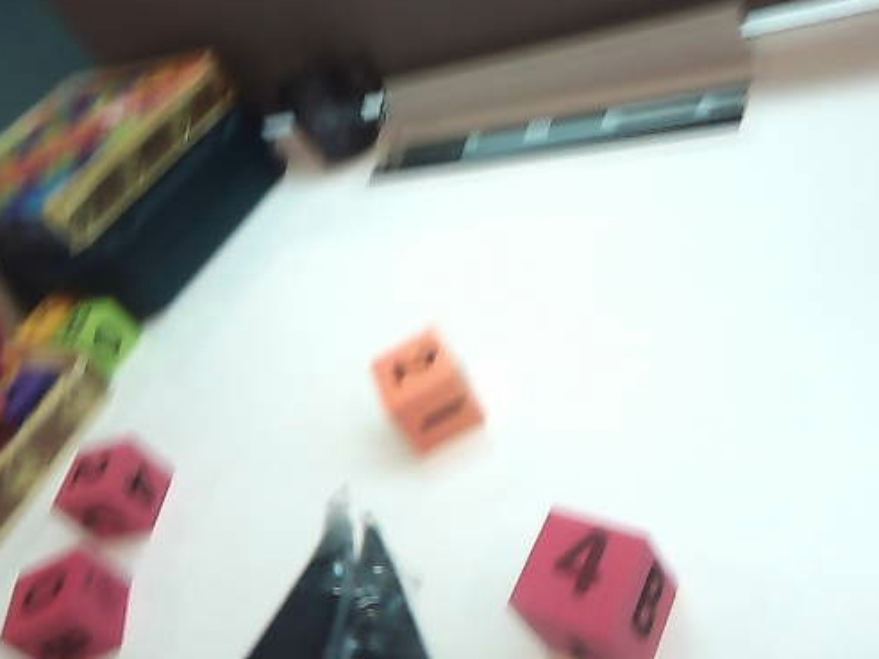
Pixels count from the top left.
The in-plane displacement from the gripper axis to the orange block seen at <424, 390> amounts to 0.2 cm left and 25.9 cm down.
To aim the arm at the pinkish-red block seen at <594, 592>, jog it 7.5 cm right and 23.6 cm down.
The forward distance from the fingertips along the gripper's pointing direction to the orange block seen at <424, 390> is 30.5 cm.
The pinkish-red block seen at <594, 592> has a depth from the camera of 35.2 cm.
